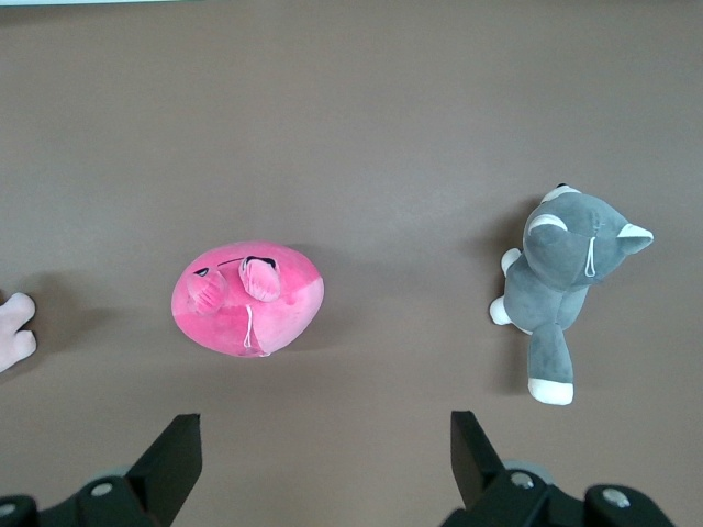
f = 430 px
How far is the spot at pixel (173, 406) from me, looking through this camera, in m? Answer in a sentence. The range from the camera to the spot at pixel (173, 406) is 0.628m.
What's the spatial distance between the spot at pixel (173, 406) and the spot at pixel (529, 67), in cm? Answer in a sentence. The distance separating the spot at pixel (173, 406) and the spot at pixel (529, 67) is roughly 72.4cm.
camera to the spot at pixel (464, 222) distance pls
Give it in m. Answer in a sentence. The spot at pixel (464, 222) lies at roughly 0.621m from the camera.
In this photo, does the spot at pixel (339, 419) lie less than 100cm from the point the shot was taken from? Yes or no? Yes
